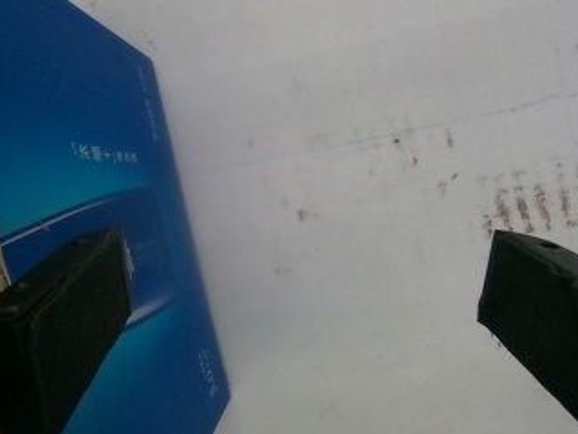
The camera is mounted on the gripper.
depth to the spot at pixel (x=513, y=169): 25 centimeters
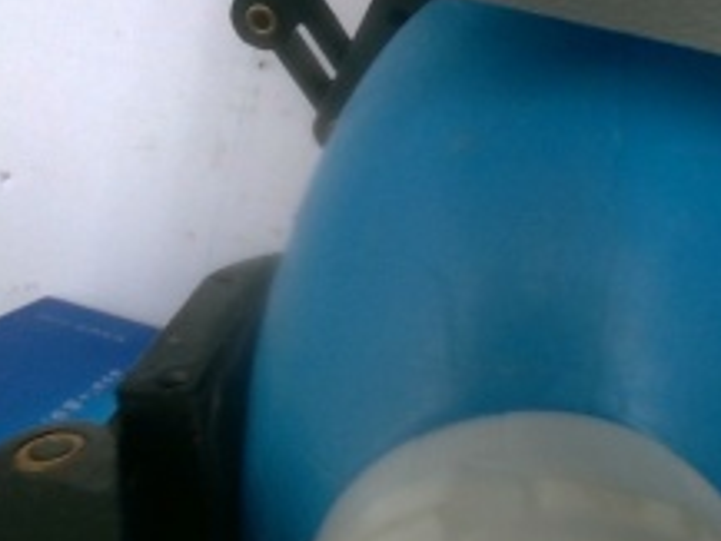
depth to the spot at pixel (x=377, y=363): 7 centimeters
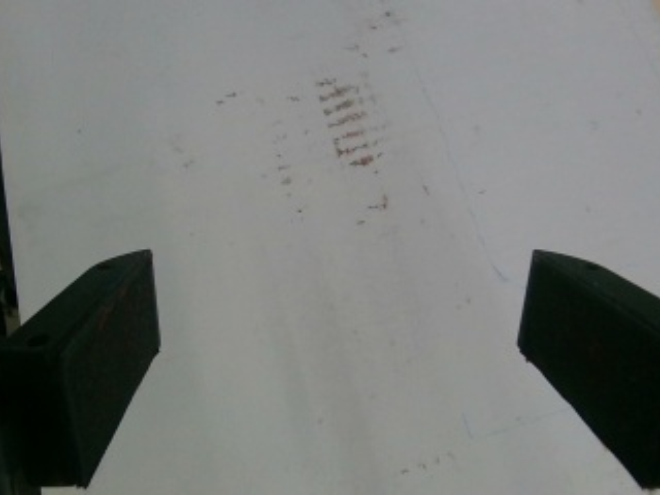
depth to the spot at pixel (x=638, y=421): 7 centimeters
